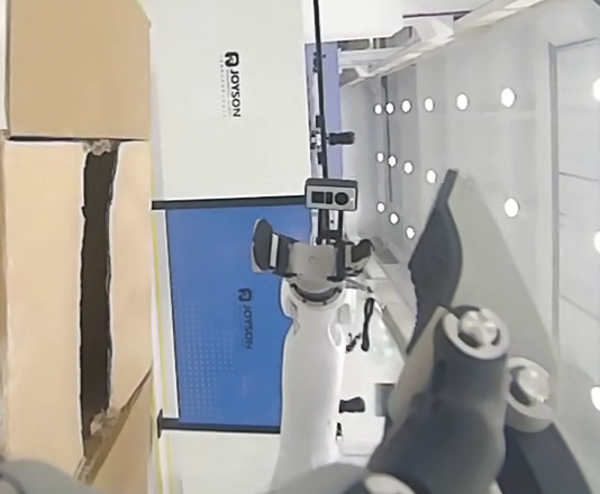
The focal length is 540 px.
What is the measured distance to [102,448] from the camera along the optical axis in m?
0.400

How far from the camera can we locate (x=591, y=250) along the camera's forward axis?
5546mm

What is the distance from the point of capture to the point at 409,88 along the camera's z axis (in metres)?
7.509

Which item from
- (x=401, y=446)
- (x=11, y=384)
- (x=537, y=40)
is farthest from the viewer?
(x=537, y=40)

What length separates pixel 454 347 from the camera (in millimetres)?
89

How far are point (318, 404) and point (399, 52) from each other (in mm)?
6748

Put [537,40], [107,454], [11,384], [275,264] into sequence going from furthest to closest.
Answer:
[537,40], [275,264], [107,454], [11,384]

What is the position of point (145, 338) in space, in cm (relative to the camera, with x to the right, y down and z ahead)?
(-14.8, 9.0, 52.4)

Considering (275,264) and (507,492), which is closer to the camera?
(507,492)

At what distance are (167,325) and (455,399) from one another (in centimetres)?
353.1

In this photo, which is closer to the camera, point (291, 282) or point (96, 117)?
point (96, 117)

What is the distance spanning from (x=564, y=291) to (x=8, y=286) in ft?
20.707

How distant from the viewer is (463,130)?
7049 mm

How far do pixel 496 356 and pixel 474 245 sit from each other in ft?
0.101

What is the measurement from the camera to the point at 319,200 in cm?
70.5

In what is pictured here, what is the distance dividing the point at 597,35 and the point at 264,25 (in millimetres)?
3573

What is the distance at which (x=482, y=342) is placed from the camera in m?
0.090

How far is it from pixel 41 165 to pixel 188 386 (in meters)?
3.506

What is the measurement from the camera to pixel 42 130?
9.44 inches

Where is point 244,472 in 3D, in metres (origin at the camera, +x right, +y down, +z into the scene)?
(-0.367, 1.438, 3.701)

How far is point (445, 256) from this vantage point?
4.54 inches

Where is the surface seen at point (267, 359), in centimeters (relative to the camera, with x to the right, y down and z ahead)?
(-20.7, 69.6, 353.1)
